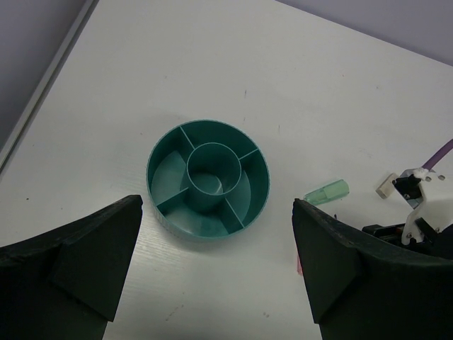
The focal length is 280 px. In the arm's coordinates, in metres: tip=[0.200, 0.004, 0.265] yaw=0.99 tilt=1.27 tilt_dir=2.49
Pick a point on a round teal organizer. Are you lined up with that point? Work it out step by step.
Round teal organizer: at (208, 173)
Going straight down, the gripper lands at: (178, 252)
Gap right in the picture ≈ 0.035 m
Gap up in the picture ≈ 0.113 m
Picture right, in the arm's axes = (cos(yaw), sin(yaw)) = (cos(0.99), sin(0.99)) = (0.549, 0.836)
Picture up, in the arm's axes = (-sin(yaw), cos(yaw)) = (-0.836, 0.549)
Move = gap right × picture right + gap up × picture up = 0.035 × (0.549, 0.836) + 0.113 × (-0.836, 0.549) = (-0.075, 0.091) m
New position = tip + move = (0.200, 0.004) + (-0.075, 0.091) = (0.125, 0.095) m
Length of the move = √((-0.075)² + 0.091²) = 0.118 m
Lined up (within 0.02 m)? 0.118 ≥ 0.02, so no
